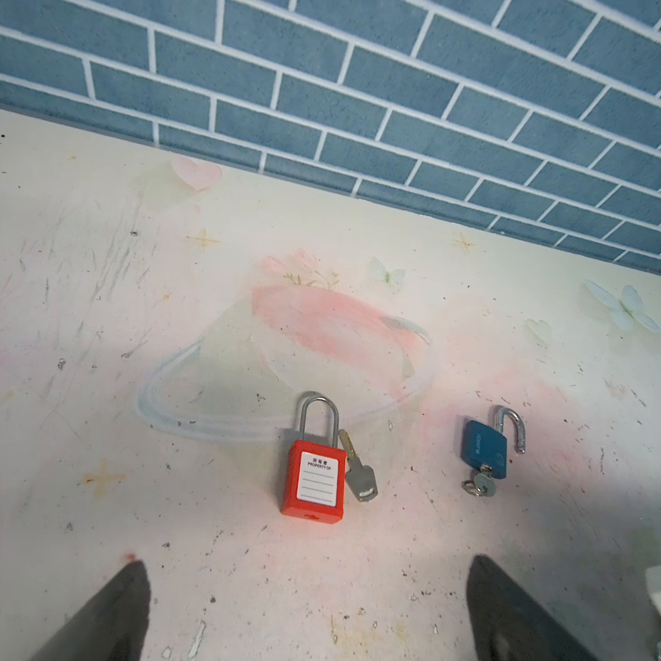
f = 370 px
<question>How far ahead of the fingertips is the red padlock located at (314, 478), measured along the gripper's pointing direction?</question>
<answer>about 13.1 cm</answer>
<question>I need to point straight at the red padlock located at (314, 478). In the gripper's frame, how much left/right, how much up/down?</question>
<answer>right 0.9 cm, down 9.3 cm</answer>
